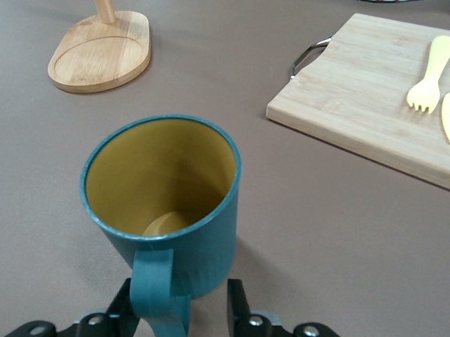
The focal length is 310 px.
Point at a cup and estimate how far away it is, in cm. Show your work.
Location: (160, 182)
Opposite edges: (134, 122), (212, 288)
Span in pixels = √((212 - 134)² + (288 - 122)²) = 183 px
Real span ≈ 11.3 cm
Depth = focal length × real span / span in pixels = 310 × 11.3 / 183 = 19.1 cm
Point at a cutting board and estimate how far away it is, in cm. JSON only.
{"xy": [346, 99], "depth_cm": 30.2}
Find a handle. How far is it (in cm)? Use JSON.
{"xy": [166, 311], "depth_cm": 13.0}
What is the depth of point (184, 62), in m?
0.403
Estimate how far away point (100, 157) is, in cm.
16.8
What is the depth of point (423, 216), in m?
0.233
